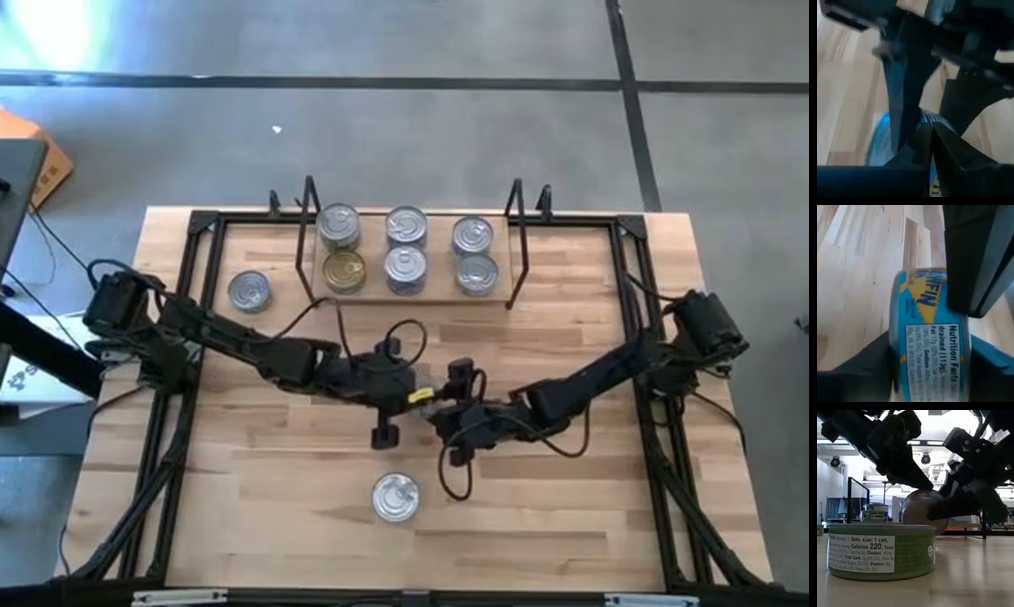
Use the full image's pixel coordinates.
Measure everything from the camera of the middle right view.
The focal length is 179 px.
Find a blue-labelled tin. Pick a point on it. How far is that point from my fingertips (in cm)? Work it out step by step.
Where the fingertips would meet: at (927, 334), depth ≈ 10.9 cm
Blue-labelled tin: at (931, 315), depth ≈ 7.4 cm
Ahead = object depth − fingertip depth = 7.4 − 10.9 = -3.5 cm
Right of the fingertips ≈ -0.2 cm
Down from the fingertips ≈ -1.4 cm
Straight-line distance = √(ahead² + right² + down²) = √((-3.5)² + (-0.2)² + (-1.4)²) = 3.8 cm
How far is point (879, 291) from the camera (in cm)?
17.9
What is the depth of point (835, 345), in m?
0.13
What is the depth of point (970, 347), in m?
0.07
